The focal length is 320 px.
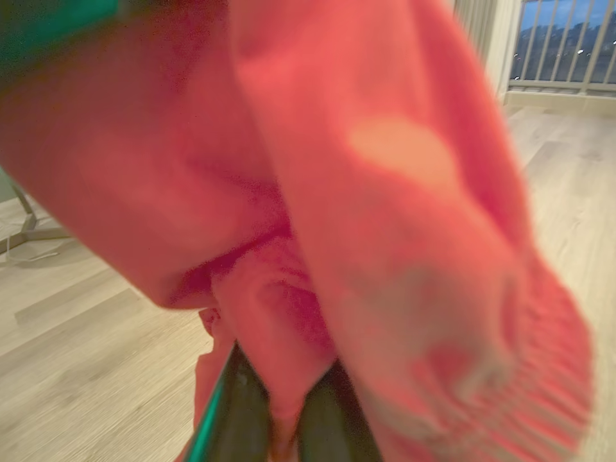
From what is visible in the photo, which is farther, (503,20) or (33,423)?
(503,20)

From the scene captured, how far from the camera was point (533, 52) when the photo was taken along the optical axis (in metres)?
3.029

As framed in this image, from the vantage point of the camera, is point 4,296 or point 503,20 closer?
point 4,296

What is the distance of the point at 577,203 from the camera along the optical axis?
4.646ft

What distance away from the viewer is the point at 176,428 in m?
0.625

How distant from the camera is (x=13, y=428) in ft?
2.036

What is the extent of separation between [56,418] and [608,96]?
13.164 feet

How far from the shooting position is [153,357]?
30.67 inches

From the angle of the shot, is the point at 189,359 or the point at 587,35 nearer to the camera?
the point at 189,359

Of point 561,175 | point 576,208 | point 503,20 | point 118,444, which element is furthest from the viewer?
point 503,20

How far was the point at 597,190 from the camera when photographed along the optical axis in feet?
4.980

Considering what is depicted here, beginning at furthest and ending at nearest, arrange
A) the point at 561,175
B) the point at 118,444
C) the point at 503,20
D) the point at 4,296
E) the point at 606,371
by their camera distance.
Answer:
the point at 503,20, the point at 561,175, the point at 4,296, the point at 606,371, the point at 118,444

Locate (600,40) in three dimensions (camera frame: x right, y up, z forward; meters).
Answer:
(2.477, 1.617, 2.784)

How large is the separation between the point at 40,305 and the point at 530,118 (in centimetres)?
343.0

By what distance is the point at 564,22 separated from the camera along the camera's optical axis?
2.838 meters

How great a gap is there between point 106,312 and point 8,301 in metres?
0.404

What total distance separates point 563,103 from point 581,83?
30.2 cm

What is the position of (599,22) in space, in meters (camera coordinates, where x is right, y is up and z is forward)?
(2.440, 1.746, 2.735)

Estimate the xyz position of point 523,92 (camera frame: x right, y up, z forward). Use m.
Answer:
(1.987, 1.281, 3.067)

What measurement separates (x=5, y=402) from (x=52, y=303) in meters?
0.361

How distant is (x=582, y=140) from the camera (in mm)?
2180

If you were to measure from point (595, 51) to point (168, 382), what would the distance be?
156.97 inches

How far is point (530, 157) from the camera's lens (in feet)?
6.309
